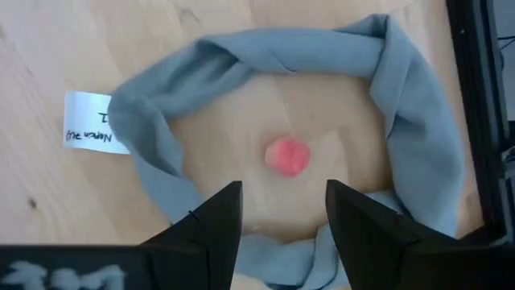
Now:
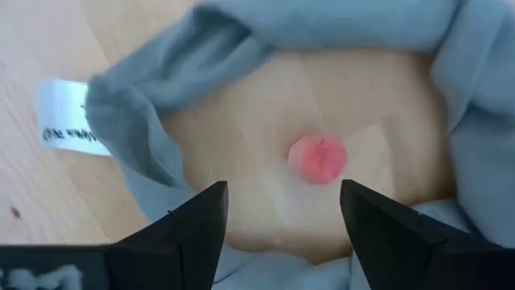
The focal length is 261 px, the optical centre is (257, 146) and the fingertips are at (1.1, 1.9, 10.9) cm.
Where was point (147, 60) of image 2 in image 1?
[156, 77]
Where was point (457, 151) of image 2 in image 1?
[392, 152]
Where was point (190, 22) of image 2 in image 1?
[192, 51]
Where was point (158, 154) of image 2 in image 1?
[165, 151]
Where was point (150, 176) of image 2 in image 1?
[161, 169]
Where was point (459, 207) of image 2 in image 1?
[396, 195]
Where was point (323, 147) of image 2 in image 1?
[292, 148]
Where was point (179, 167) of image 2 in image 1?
[180, 162]
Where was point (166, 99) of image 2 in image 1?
[172, 108]
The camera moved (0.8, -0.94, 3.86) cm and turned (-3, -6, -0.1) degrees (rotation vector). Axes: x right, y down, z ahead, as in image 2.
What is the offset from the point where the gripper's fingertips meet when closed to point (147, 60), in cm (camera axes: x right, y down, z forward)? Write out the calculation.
Match in image 1: (156, 77)
Lens distortion: small
Without the rotation = (156, 77) rotated by (3, 6, 0.1) degrees = (185, 65)
Disparity in x = 185 − 147 = 38 px
Pixels from centre = 185 − 257 = -72 px
Depth = (focal length × move right − pixels from centre × move ahead) / disparity = (261 × 0.8 − (-72) × 3.86) / 38 = (208.8 − (-277.92)) / 38 = 486.72 / 38 = 12.8 cm
Right of the camera = (x − centre x) × depth / focal length = (147 − 257) × 12.8 / 261 = -5.4 cm
Down from the camera = (y − centre y) × depth / focal length = (60 − 146) × 12.8 / 261 = -4.2 cm
From the fingertips = (right, down, depth) − fingertips = (-5.4, -4.2, 12.8) − (1.1, 1.9, 10.9) = (-6.5, -6.1, 1.9) cm
Is that point where the fingertips would close? no
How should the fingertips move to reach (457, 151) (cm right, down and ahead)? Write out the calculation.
Match in image 1: (392, 152)
Lens distortion: small
Without the rotation = (392, 152) rotated by (3, 6, 0.1) degrees = (429, 139)
Disparity in x = 429 − 457 = -28 px
Pixels from centre = 429 − 257 = 172 px
Depth = (focal length × move right − pixels from centre × move ahead) / disparity = (261 × 0.8 − 172 × 3.86) / (-28) = (208.8 − 663.92) / (-28) = -455.12 / (-28) = 16.3 cm
Right of the camera ≈ 12.7 cm
Down from the camera ≈ 0.3 cm
From the fingertips = (right, down, depth) − fingertips = (12.7, 0.3, 16.3) − (1.1, 1.9, 10.9) = (11.6, -1.6, 5.4) cm
Is that point where the fingertips would close? no
